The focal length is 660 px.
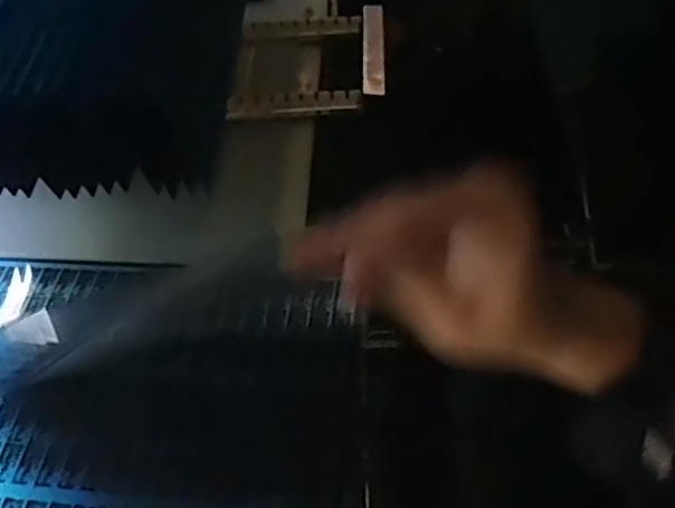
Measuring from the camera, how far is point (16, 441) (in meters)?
0.56

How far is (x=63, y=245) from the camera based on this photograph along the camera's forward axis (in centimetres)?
76.2

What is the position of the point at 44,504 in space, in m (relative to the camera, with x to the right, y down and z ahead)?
(-0.243, 0.207, 0.512)

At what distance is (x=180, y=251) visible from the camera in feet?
2.47

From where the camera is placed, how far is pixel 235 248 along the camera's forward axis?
74.7 cm

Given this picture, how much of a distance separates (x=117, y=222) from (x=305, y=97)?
0.901ft

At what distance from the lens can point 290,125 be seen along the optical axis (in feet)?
2.72

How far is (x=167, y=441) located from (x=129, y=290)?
191 mm

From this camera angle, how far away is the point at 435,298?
0.938ft

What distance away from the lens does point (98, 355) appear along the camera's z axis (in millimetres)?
613

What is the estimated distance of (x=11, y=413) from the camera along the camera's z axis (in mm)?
577

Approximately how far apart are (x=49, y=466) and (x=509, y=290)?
437 millimetres

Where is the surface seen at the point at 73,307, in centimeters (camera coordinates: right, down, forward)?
(-26.9, 5.6, 65.9)

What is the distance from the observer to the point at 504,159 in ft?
4.66

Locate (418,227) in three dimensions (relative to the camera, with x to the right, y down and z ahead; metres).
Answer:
(0.032, -0.009, 0.273)

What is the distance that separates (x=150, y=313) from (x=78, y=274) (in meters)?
0.10
